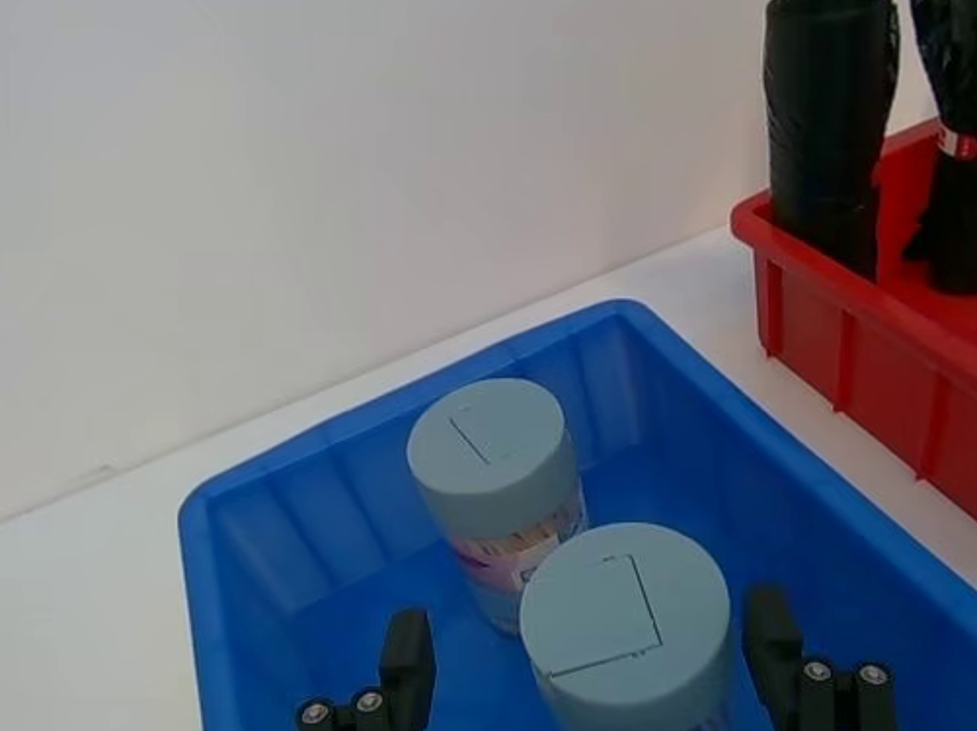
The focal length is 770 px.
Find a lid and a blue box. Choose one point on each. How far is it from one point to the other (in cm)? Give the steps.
Lid: pixel (626, 605), depth ~ 17.5 cm
Blue box: pixel (311, 540), depth ~ 27.4 cm
Offset in the image plane ~ 10.4 cm
Depth offset = 27.4 - 17.5 = 9.9 cm
Straight-line distance = sqrt(offset in the image plane**2 + depth offset**2) = sqrt(10.4**2 + 9.9**2) = 14.4 cm
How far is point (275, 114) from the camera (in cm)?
31.5
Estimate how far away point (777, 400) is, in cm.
34.0
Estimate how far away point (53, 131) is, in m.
0.285
